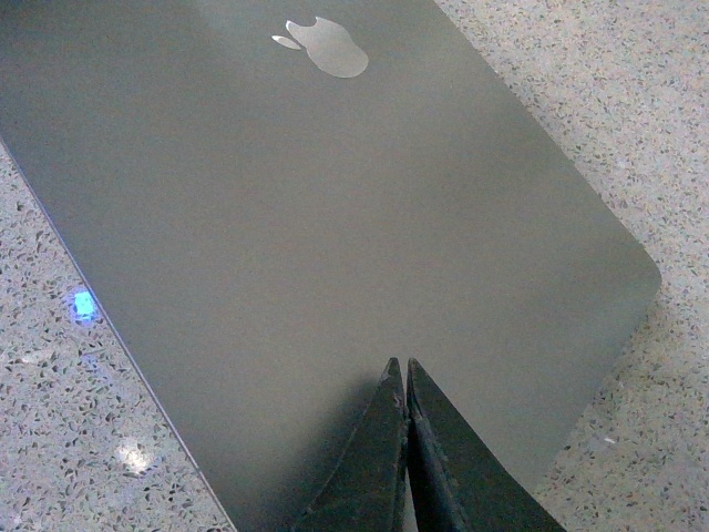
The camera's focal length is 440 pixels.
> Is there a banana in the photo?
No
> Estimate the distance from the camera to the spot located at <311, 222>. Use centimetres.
11.6
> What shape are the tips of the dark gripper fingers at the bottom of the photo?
The tips are pointed, like narrow triangles.
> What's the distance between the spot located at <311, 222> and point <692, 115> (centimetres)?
26.0
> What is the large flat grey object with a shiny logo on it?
An Apple laptop
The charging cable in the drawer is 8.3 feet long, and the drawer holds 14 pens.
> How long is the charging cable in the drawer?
The charging cable in the drawer is 8.3 feet long.
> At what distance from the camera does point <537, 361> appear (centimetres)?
13.3
